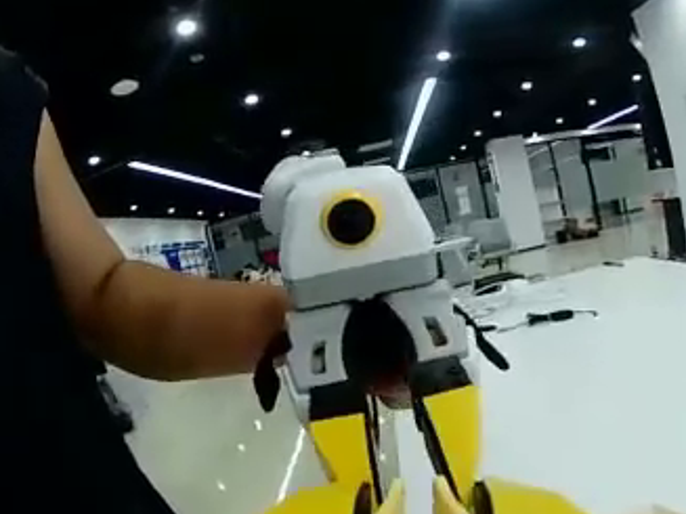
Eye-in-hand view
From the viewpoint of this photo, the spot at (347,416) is 16.4 centimetres away.
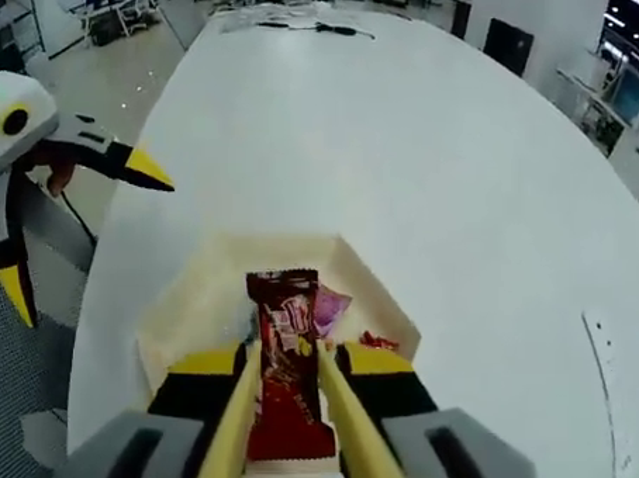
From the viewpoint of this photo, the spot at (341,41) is 76.3 centimetres away.
